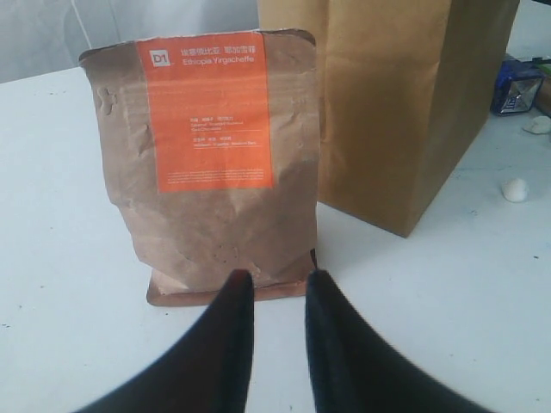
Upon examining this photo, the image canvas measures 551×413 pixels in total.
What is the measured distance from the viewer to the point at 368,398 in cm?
6.2

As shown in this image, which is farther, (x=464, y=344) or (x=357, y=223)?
(x=357, y=223)

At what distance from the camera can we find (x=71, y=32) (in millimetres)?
691

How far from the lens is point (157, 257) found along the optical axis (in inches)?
10.80

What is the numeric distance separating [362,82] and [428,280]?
0.150 m

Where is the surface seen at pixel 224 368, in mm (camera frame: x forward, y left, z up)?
(71, 8, -30)

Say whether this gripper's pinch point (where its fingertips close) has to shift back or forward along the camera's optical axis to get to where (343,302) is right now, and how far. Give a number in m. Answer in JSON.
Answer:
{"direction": "back", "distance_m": 0.023}

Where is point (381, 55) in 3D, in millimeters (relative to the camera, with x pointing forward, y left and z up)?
(256, -65, 79)

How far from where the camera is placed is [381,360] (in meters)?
0.074

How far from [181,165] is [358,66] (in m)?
0.127

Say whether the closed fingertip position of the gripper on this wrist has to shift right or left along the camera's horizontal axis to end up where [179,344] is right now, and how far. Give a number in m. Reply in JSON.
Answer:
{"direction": "left", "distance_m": 0.019}

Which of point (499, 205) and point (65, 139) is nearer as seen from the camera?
point (499, 205)

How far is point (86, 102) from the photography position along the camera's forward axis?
56.2cm

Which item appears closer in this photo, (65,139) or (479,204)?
(479,204)

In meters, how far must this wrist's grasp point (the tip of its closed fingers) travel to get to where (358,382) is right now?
0.054

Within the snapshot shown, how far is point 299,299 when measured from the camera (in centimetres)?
30.1

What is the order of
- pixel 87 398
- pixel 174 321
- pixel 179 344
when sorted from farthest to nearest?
pixel 174 321, pixel 87 398, pixel 179 344

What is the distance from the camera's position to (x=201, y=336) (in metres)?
0.082

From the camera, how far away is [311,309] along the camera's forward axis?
0.333 ft

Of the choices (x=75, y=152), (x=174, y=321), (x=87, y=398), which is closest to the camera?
(x=87, y=398)

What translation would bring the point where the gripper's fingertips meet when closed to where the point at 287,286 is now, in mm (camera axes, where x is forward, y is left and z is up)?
(182, -7, -39)

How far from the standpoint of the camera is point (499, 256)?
1.059 ft

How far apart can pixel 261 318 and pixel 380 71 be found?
0.590 ft

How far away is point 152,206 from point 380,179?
0.533 ft

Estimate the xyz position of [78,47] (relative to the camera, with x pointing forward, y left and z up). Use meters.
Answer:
(0.707, 0.323, 0.230)

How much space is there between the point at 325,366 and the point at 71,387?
23.5 centimetres
